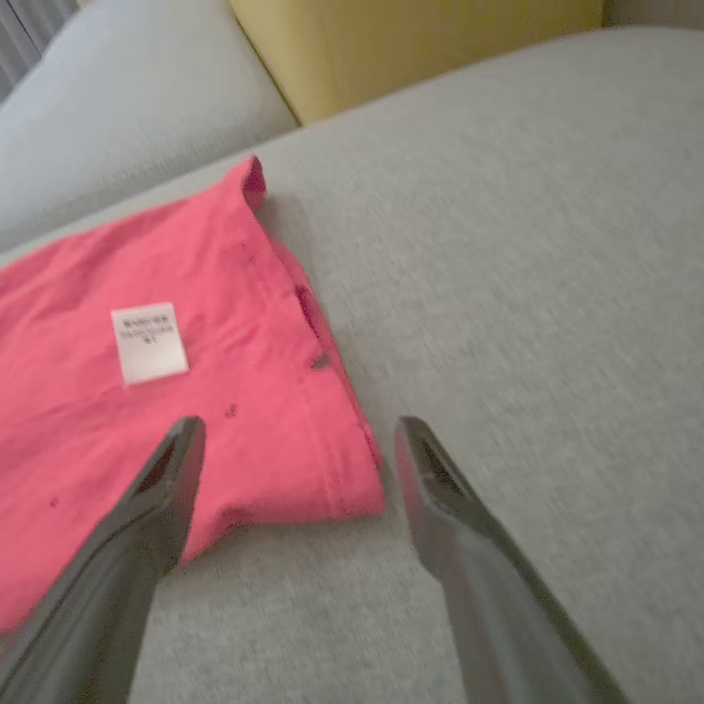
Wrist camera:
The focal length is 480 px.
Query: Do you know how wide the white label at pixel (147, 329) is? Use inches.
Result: 1.0 in or so.
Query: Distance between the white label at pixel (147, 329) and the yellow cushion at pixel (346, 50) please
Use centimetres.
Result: Best guess: 40.4 cm.
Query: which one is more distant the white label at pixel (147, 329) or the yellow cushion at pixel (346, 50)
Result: The yellow cushion, I'd say.
